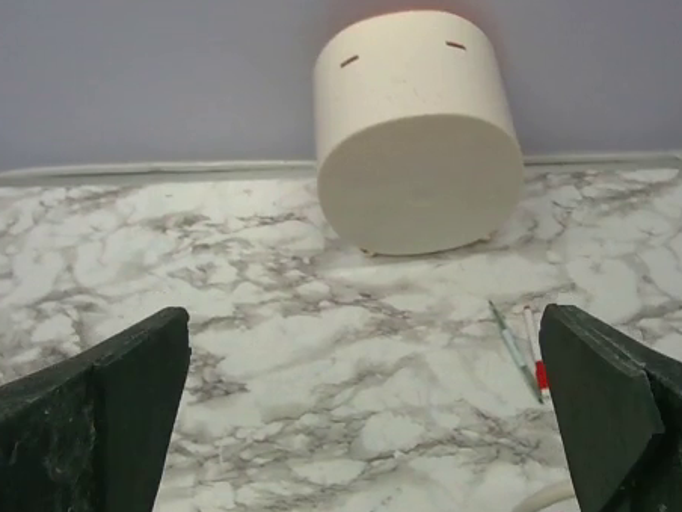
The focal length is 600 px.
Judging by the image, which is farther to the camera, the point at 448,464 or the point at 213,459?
the point at 213,459

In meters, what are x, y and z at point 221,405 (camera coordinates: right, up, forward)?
(-0.136, -0.171, 0.698)

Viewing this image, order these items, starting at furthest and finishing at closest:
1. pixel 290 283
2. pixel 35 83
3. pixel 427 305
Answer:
1. pixel 35 83
2. pixel 290 283
3. pixel 427 305

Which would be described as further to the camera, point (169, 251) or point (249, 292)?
point (169, 251)

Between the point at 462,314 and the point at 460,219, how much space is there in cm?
11.4

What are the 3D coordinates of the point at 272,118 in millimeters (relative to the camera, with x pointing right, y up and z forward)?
(-94, 191, 832)

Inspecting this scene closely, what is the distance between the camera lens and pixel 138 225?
88.3cm

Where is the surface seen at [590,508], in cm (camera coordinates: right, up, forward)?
(4.9, -5.0, 11.4)

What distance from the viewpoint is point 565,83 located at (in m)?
0.724

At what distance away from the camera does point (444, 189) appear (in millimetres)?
641

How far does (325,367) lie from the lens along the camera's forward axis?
2.298 ft

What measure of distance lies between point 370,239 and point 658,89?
0.413 metres

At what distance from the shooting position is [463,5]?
2.157 ft

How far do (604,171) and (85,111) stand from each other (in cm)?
73.5

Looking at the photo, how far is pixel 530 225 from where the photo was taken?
757 millimetres

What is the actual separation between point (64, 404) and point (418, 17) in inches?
24.62

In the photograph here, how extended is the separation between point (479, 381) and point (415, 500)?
5.67 inches

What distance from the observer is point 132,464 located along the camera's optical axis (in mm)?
118

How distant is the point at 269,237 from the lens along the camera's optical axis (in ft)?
2.713

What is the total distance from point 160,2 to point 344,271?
0.389 meters

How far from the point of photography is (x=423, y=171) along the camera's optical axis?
0.616m

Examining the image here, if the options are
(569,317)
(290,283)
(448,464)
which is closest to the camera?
(569,317)

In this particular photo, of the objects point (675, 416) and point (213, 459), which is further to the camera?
point (213, 459)
